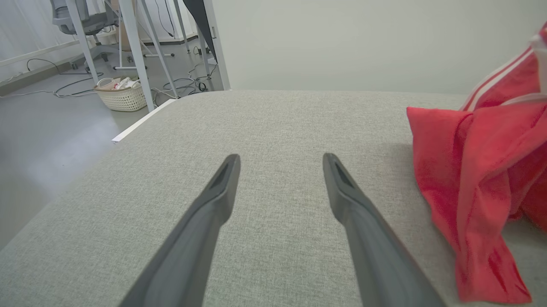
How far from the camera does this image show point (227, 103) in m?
0.42

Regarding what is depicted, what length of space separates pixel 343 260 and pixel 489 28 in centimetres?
65.8

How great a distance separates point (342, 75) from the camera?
63.3 cm

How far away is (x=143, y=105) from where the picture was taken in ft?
4.16

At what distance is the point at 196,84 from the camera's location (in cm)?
153.9

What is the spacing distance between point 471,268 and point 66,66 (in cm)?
331.5

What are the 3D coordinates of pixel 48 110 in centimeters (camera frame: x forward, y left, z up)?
(145.1, 164.3, 26.9)

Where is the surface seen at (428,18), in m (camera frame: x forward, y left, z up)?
(0.485, -0.379, 0.314)

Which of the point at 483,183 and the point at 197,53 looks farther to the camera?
the point at 197,53

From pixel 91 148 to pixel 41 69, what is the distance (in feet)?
6.45

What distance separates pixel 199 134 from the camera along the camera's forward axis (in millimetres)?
329

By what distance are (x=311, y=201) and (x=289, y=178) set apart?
0.126ft

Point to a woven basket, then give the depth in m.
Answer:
(121, 96), 1.173 m

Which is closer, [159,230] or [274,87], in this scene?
[159,230]

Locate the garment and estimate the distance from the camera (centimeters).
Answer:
[479,170], 11.9 centimeters

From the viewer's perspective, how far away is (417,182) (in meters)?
0.21

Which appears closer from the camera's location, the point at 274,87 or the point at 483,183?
the point at 483,183

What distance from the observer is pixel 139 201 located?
23.8 cm

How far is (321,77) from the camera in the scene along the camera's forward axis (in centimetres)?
65.6
